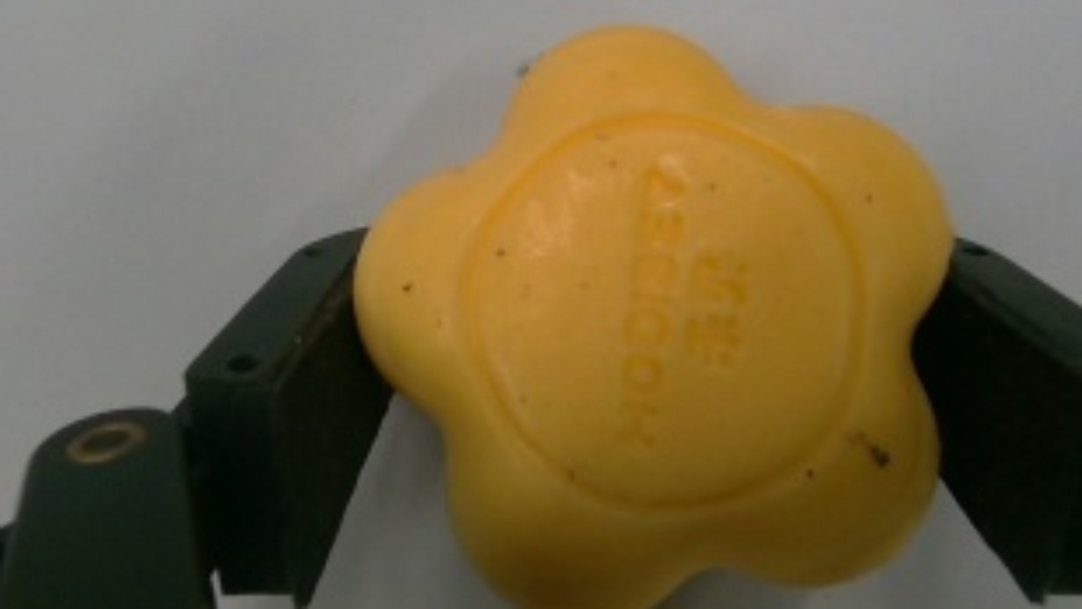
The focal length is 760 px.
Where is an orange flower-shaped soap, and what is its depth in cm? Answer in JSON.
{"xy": [649, 288], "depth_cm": 6.4}
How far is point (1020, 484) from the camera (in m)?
0.072
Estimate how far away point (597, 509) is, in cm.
6.9
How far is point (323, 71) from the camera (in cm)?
11.8
